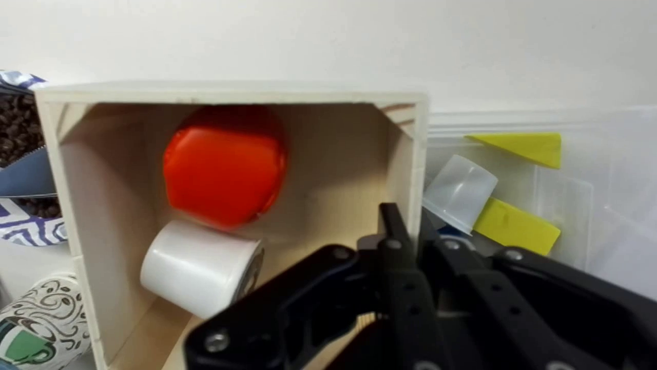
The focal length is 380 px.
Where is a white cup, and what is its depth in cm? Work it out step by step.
Position in the image: (459, 190)
Opposite edges: (443, 220), (475, 163)
Apparent size = sqrt((475 - 443)^2 + (220 - 163)^2) = 65 px
Real size ≈ 4.8 cm
Distance = focal length * real size / apparent size = 380 * 4.8 / 65 = 28.1 cm
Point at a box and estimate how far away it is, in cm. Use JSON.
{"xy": [356, 136], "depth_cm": 18.1}
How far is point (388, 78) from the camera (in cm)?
29.4
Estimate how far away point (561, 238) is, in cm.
29.9
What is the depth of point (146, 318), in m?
0.18
